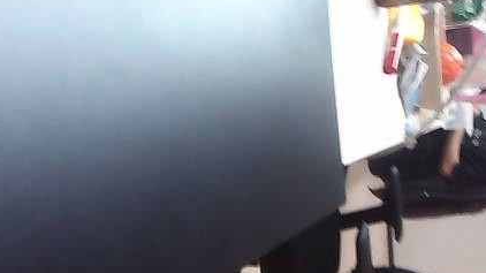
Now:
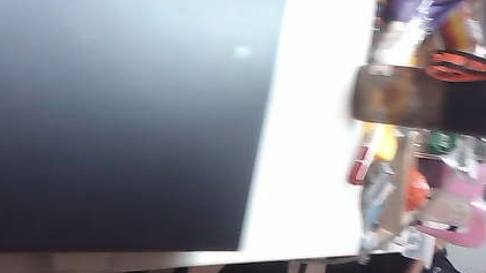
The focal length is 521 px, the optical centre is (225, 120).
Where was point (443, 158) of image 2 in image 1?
[473, 23]
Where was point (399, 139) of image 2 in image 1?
[425, 17]
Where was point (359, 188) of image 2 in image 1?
[395, 76]
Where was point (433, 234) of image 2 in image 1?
[470, 101]
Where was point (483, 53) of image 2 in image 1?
out of view
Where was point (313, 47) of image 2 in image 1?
out of view
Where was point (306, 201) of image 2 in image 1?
[353, 102]
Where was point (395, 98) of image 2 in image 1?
out of view
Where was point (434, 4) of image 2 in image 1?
out of view
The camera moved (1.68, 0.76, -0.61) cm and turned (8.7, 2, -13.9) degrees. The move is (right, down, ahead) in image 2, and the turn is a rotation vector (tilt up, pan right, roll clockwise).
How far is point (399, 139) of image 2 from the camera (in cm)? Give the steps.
In image 1: (425, 17)
Lens distortion: small
Corrected for the turn = (425, 17) rotated by (-8.7, -2, 13.9) degrees = (411, 145)
Disparity in x = 411 - 399 = 12 px
Pixels from centre = 411 - 225 = 186 px
Depth = (focal length * move right - pixels from centre * move ahead) / disparity = (521 * 1.68 - 186 * (-0.61)) / 12 = (875.28 - (-113.46)) / 12 = 988.74 / 12 = 82.4 cm
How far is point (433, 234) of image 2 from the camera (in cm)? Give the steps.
In image 1: (470, 101)
Lens distortion: small
Corrected for the turn = (470, 101) rotated by (-8.7, -2, 13.9) degrees = (439, 237)
Disparity in x = 439 - 433 = 6 px, too small to triangulate
Depth by eye: about 137.3 cm
